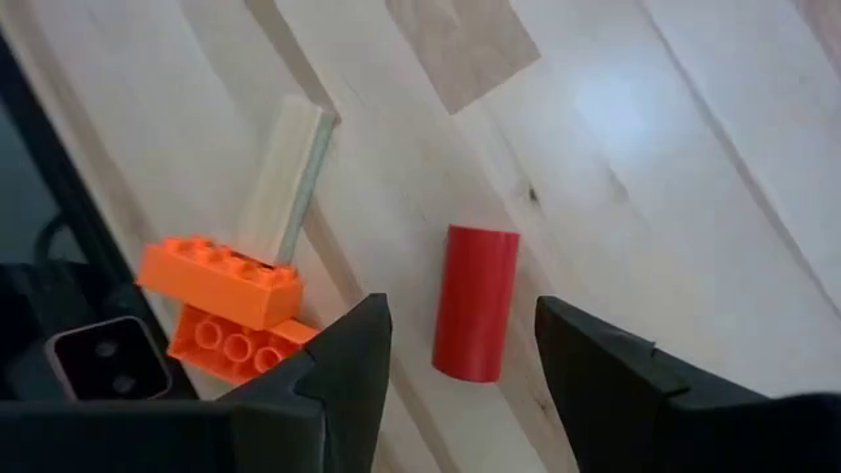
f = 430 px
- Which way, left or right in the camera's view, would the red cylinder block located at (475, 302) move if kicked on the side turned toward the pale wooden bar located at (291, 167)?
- Right
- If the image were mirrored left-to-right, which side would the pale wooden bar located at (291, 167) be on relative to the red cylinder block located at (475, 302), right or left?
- Right
